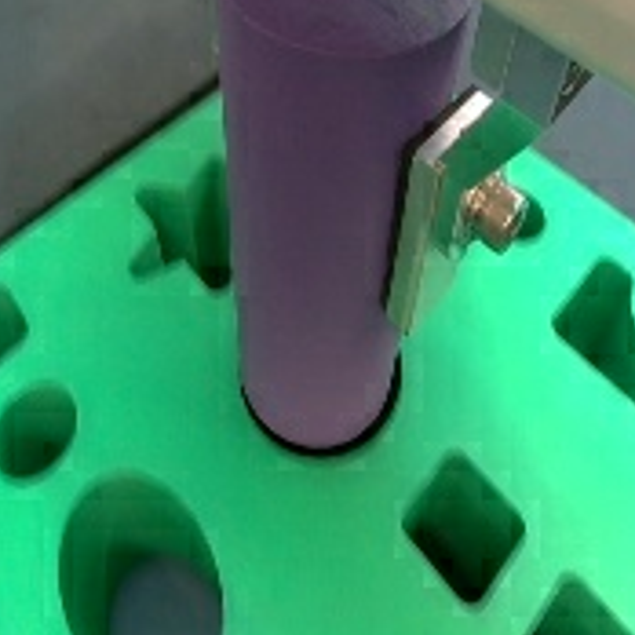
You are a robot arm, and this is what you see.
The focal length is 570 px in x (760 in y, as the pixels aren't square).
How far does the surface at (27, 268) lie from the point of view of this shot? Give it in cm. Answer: I'd say 20.8 centimetres.
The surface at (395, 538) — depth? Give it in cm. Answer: Approximately 16.1 centimetres.
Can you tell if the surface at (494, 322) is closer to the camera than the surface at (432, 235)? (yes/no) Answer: No
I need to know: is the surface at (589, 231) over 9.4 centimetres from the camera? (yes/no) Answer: Yes
